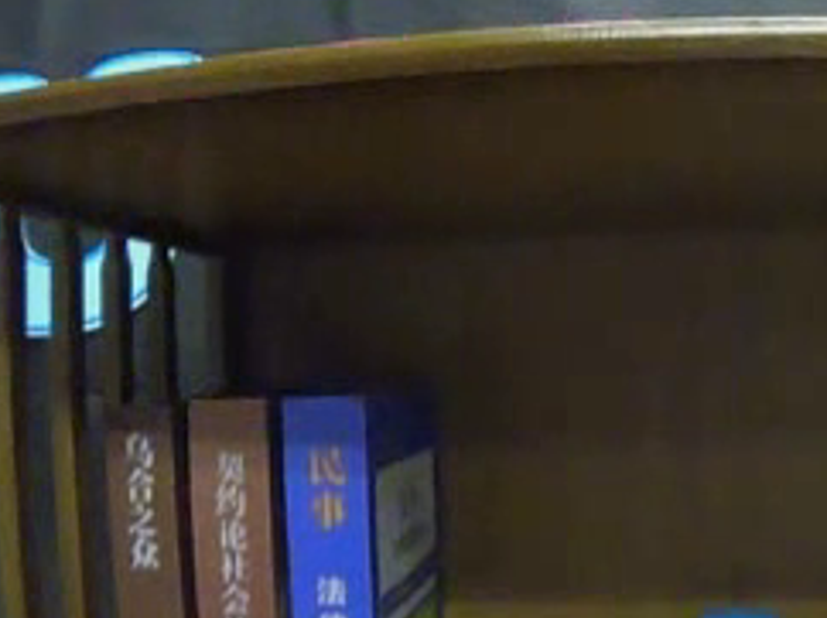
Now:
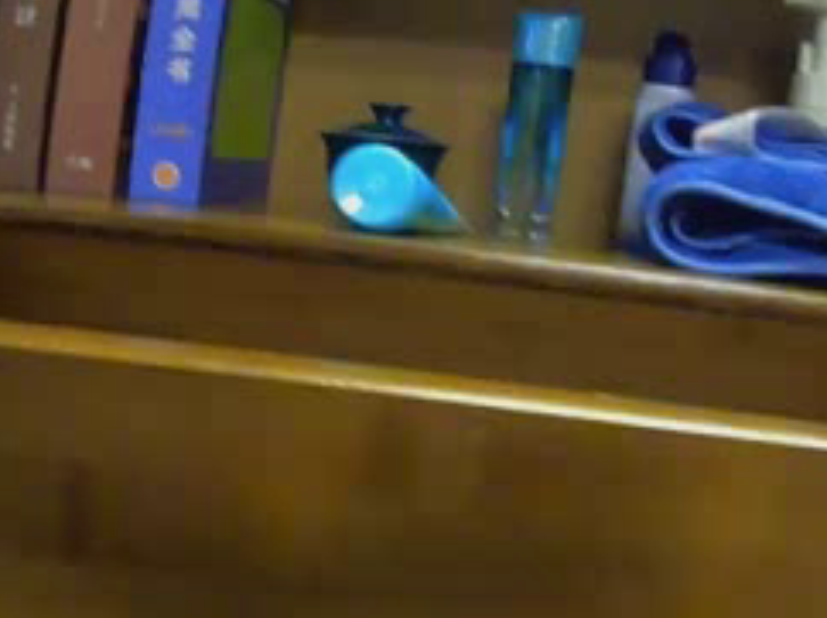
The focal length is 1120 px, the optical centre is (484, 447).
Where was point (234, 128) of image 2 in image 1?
out of view
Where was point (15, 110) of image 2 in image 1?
out of view
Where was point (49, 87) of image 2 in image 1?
out of view
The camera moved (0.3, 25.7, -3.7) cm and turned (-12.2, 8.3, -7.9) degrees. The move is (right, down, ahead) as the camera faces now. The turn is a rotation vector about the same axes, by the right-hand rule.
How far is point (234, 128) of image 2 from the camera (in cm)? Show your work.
Match in image 1: out of view, so can't triangulate
Depth by eye ≈ 57.9 cm
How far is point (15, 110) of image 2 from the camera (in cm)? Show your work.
Match in image 1: out of view, so can't triangulate
Depth by eye ≈ 51.8 cm
